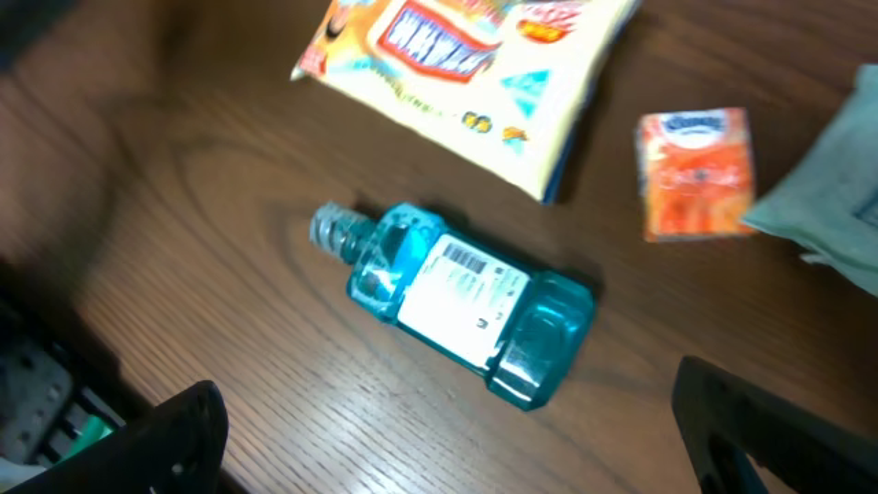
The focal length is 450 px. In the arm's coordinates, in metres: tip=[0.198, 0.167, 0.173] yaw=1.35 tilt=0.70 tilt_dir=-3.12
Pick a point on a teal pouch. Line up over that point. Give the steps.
Teal pouch: pixel (818, 210)
Spot straight below the gripper: (492, 378)
Error right in the picture ≈ 0.165 m
Error up in the picture ≈ 0.083 m
Picture right, in the arm's axes = (cos(yaw), sin(yaw)) = (cos(1.35), sin(1.35)) = (0.219, 0.976)
Picture up, in the arm's axes = (-sin(yaw), cos(yaw)) = (-0.976, 0.219)
Move = error right · picture right + error up · picture up = 0.165 · (0.219, 0.976) + 0.083 · (-0.976, 0.219) = (-0.045, 0.179) m
Goal = tip + move = (0.198, 0.167) + (-0.045, 0.179) = (0.153, 0.346) m
Length of the move = √((-0.045)² + 0.179²) = 0.185 m
Already lined up (within 0.02 m)? 0.185 ≥ 0.02, so no
